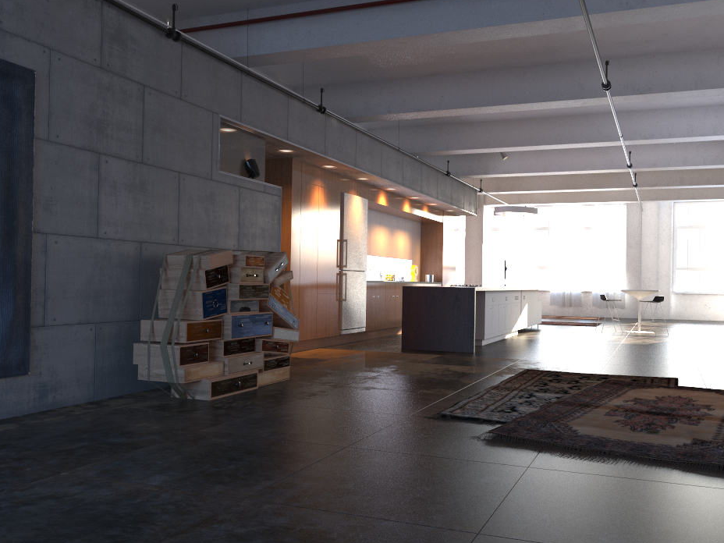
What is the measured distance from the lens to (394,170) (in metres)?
11.8

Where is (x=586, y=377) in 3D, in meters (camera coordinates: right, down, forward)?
(2.44, 1.15, 7.39)

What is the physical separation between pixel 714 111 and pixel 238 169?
785cm

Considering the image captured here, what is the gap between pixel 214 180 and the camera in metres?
7.21

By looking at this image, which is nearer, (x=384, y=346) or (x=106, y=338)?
(x=106, y=338)

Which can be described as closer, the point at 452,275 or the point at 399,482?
the point at 399,482

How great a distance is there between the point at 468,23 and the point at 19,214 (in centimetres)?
430

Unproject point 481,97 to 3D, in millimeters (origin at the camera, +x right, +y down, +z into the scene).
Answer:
(1660, -2408, 9539)

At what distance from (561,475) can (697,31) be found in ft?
20.9

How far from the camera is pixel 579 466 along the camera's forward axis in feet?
12.4

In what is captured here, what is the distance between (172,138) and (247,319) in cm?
185

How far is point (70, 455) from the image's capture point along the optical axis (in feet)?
13.1

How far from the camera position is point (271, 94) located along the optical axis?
8207mm

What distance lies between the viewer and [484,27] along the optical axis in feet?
21.7

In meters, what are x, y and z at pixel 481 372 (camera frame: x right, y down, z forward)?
(1.37, 1.15, 7.81)

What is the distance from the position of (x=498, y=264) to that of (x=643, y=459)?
66.5 feet

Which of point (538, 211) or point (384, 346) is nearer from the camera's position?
point (384, 346)

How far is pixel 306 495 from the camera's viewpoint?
128 inches

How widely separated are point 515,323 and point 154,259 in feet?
28.3

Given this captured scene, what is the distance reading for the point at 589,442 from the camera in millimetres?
4240

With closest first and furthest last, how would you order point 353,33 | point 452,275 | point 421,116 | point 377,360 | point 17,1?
point 17,1 < point 353,33 < point 377,360 < point 421,116 < point 452,275

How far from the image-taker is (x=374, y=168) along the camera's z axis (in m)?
11.0

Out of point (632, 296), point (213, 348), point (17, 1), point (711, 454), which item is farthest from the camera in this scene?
point (632, 296)
